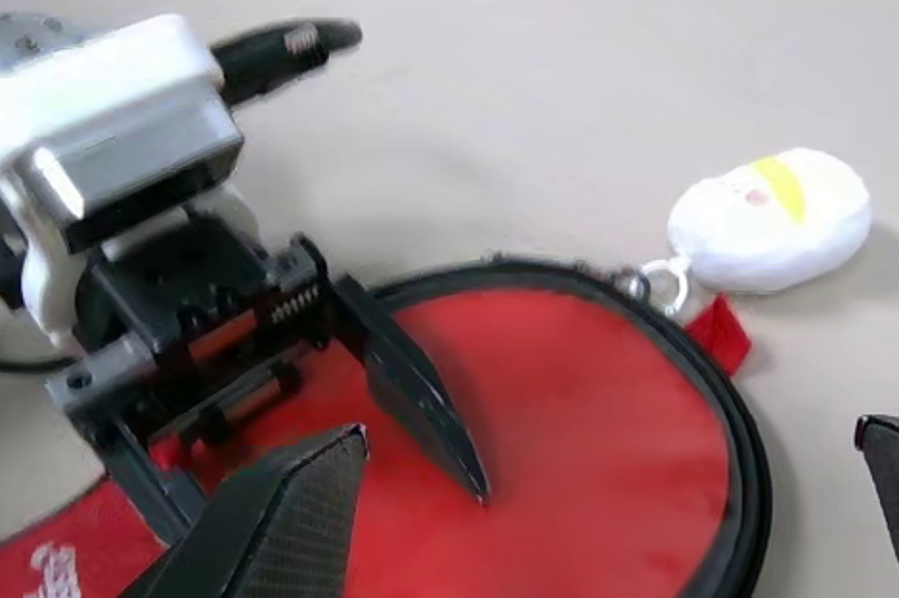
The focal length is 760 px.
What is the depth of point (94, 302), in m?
0.178
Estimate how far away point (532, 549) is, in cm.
19.9
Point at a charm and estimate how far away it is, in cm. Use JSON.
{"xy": [769, 220], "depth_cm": 25.7}
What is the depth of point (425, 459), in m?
0.220
